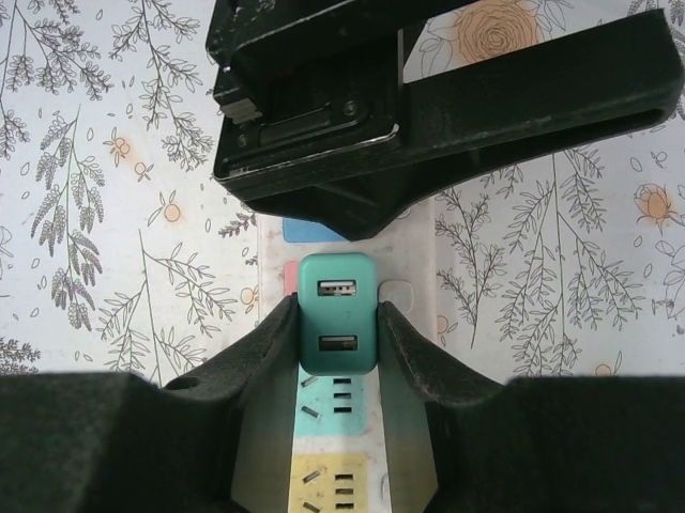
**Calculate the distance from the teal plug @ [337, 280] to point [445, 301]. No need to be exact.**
10 cm

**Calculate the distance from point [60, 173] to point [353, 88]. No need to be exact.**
19 cm

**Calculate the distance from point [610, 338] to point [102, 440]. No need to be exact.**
24 cm

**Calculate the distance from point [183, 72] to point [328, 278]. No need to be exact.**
15 cm

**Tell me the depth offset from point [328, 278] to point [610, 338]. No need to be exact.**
8 cm

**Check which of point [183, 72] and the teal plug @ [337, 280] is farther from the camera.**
point [183, 72]

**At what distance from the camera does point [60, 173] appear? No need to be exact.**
21 cm

